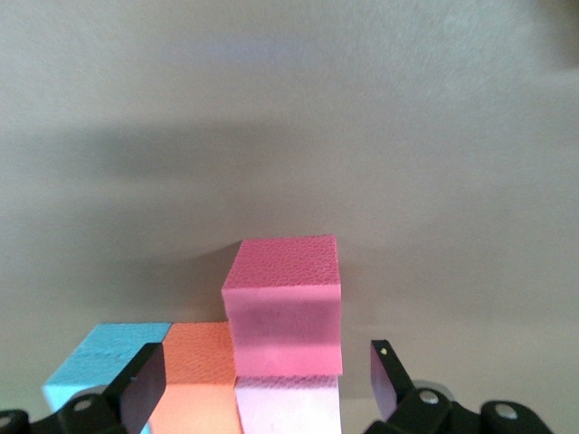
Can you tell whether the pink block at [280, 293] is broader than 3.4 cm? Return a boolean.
True

